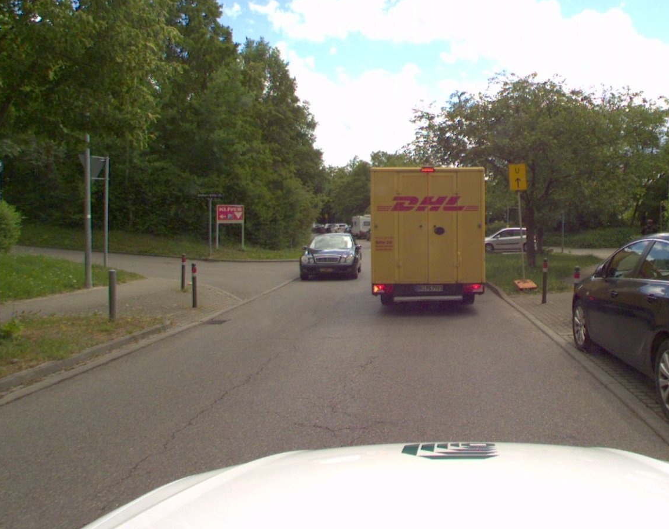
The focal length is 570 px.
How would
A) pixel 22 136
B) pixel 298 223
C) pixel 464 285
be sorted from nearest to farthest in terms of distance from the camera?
pixel 22 136 < pixel 464 285 < pixel 298 223

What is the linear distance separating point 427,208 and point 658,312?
611 centimetres

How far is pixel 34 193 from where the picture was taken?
28.6 m

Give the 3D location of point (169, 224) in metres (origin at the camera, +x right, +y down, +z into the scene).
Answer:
(-7.39, -1.92, 28.57)

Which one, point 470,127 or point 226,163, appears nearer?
point 470,127

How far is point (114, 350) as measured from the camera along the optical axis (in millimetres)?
8013

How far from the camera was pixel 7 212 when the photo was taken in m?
18.0

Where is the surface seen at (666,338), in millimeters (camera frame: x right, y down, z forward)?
(2593, 582, 4093)

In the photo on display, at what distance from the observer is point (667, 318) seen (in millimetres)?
3994

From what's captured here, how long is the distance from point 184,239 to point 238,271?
778cm

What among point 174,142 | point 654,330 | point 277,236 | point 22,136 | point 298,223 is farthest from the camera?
point 298,223

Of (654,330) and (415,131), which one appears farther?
(415,131)

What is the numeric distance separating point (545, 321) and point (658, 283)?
173 inches

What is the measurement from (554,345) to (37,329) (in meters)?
6.98

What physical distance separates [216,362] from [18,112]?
432 centimetres

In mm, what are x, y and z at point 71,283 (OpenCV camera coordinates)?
(-5616, 365, 14040)

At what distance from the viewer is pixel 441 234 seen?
10.1 metres

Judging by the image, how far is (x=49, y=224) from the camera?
28181 millimetres

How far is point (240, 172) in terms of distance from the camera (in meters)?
28.3

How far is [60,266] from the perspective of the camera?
15.6 m

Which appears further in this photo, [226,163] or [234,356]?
[226,163]

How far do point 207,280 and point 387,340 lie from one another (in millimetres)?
10461

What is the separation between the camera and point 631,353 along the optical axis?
500 centimetres
